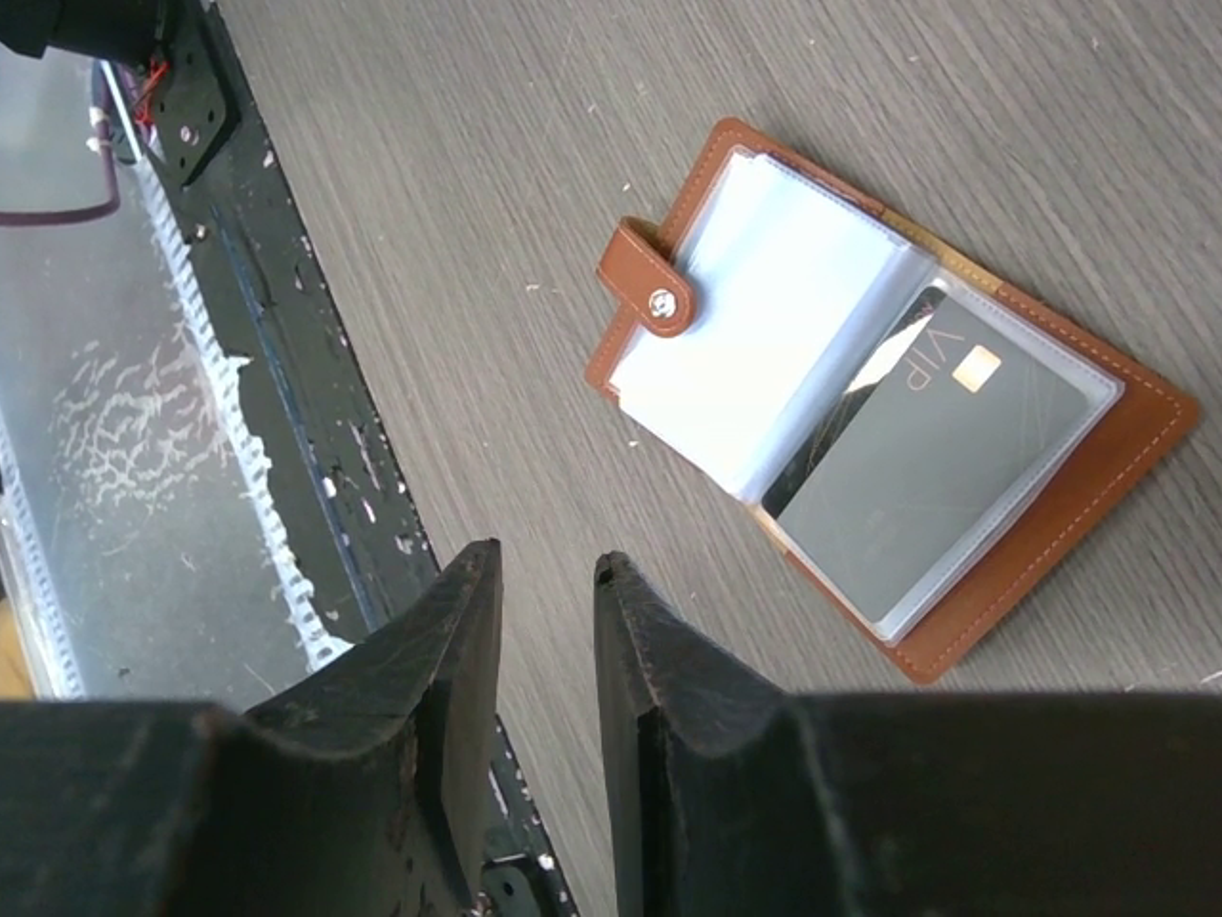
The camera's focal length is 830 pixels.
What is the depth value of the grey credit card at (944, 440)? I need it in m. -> 0.229 meters
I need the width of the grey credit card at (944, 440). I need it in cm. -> 5.8 centimeters
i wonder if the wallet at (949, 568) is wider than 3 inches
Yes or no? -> Yes
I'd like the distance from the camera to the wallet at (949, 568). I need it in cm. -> 22.9 centimeters
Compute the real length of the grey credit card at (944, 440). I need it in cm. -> 8.8 centimeters
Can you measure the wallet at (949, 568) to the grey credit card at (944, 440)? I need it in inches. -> 1.4 inches
